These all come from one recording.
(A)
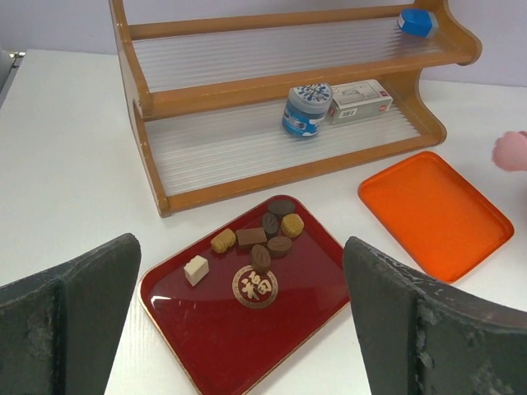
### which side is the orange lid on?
Right

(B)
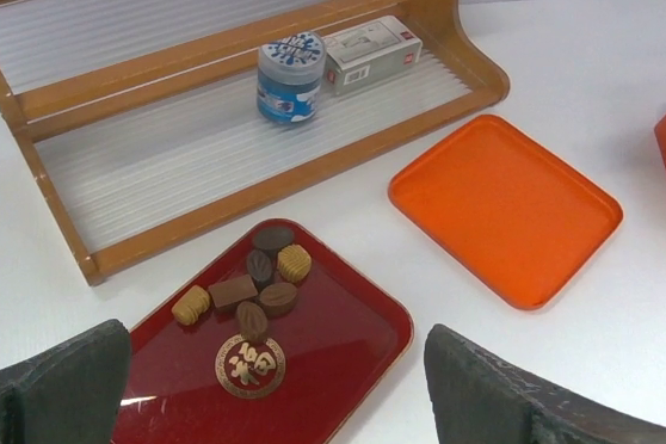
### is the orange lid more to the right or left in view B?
Right

